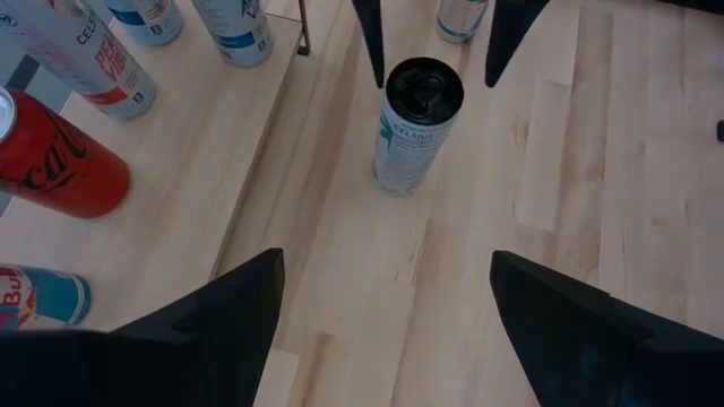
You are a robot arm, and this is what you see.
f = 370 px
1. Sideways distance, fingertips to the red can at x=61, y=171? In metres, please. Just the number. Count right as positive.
-0.227
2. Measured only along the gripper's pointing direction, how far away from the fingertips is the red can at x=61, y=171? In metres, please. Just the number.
0.154
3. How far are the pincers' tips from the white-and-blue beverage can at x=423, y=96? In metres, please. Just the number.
0.176
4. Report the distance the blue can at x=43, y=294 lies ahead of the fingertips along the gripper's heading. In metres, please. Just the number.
0.126
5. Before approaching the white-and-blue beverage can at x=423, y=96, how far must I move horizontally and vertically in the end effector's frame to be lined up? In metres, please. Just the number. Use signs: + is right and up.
[0.030, 0.041]
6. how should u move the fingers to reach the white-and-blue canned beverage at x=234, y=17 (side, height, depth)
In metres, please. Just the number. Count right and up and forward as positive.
[-0.124, 0.103, 0.255]
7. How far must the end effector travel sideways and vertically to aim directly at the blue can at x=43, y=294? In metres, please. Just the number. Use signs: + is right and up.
[-0.241, -0.092]
